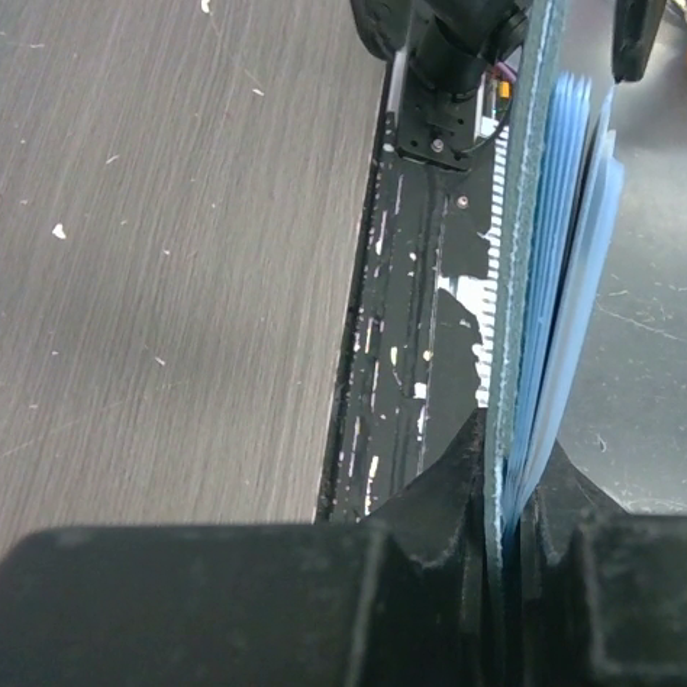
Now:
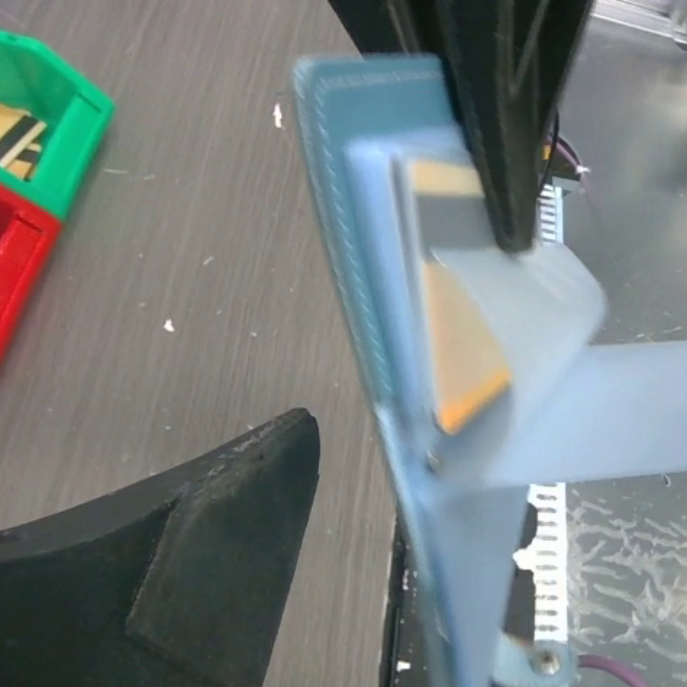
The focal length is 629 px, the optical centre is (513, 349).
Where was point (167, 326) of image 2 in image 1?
[57, 231]
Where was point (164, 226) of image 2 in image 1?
[56, 110]
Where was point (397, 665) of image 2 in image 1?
hidden
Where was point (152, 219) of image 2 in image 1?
[41, 99]
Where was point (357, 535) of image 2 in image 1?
[278, 487]
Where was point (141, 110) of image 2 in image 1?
out of view
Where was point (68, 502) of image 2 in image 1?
out of view
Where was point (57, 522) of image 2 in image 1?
on the gripper
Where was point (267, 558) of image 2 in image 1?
on the gripper
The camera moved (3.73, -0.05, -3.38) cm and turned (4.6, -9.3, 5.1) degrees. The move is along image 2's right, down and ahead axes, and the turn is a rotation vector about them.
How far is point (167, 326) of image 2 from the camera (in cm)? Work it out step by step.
In image 1: (57, 231)
Lens distortion: too large to triangulate
Estimated depth ≈ 48.6 cm
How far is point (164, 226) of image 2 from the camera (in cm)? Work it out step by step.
In image 1: (56, 110)
Lens distortion: too large to triangulate
Estimated depth ≈ 51.8 cm
